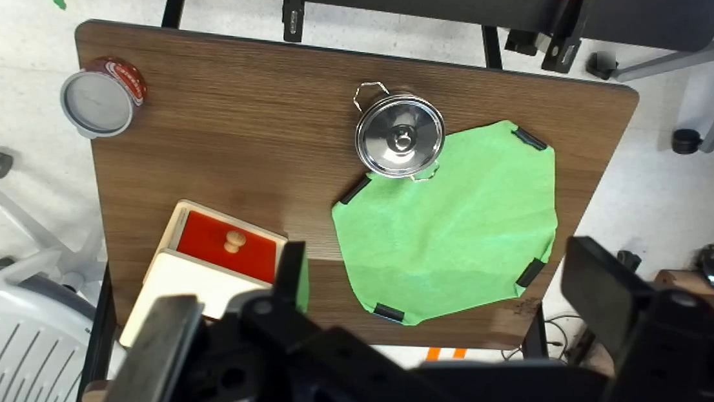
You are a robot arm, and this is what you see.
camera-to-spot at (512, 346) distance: 29.7 inches
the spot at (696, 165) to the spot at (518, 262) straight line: 44.5 inches
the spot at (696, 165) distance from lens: 56.1 inches
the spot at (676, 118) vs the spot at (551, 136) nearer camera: The spot at (551, 136)
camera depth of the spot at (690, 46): 18.8 inches
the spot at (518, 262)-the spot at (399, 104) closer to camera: The spot at (399, 104)
